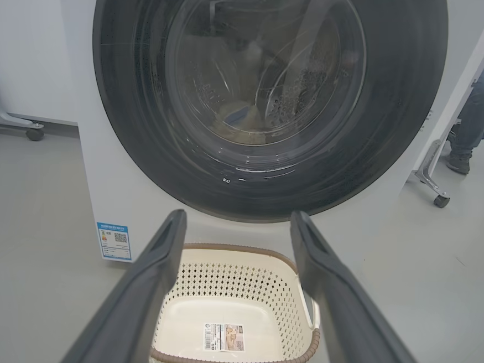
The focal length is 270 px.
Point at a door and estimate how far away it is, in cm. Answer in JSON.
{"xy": [399, 97], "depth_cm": 36.6}
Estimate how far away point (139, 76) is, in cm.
40.1
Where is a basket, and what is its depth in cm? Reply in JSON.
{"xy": [237, 252], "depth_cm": 55.3}
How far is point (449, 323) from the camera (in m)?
0.63
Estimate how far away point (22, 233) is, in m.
0.69
